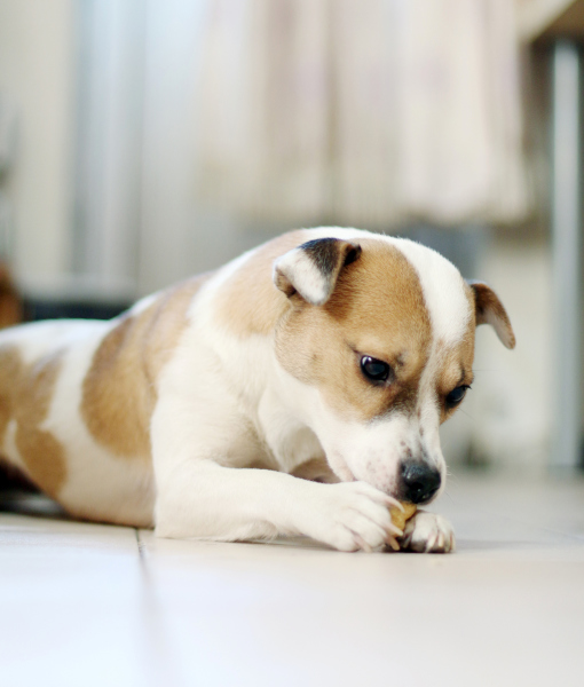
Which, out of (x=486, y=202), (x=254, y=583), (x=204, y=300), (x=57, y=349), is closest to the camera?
(x=254, y=583)

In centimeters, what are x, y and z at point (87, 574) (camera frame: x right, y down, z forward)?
(-25, 28, 95)

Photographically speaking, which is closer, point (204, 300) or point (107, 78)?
point (204, 300)

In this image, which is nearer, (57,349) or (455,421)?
(57,349)

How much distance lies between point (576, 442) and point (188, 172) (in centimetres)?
215

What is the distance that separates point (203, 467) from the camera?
4.39 feet

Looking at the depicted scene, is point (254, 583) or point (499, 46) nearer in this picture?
point (254, 583)

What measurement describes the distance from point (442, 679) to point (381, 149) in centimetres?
306

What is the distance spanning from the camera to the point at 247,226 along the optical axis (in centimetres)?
361

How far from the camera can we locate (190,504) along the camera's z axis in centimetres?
131

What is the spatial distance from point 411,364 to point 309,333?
19 cm

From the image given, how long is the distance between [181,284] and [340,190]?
1842 millimetres

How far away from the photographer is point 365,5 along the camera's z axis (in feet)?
11.3

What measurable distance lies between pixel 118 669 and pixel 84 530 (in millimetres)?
901

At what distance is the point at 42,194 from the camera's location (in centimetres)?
388

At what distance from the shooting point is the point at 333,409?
4.23ft

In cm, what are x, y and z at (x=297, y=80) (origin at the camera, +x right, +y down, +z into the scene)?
(2, -111, 335)

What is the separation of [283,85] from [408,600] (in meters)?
2.86

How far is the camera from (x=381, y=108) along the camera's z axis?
3.43 metres

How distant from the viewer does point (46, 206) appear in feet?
12.7

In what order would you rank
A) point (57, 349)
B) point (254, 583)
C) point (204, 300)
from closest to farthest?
point (254, 583) → point (204, 300) → point (57, 349)

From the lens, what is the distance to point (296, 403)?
1.38 metres

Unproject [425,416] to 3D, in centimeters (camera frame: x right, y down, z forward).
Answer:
(21, 11, 125)
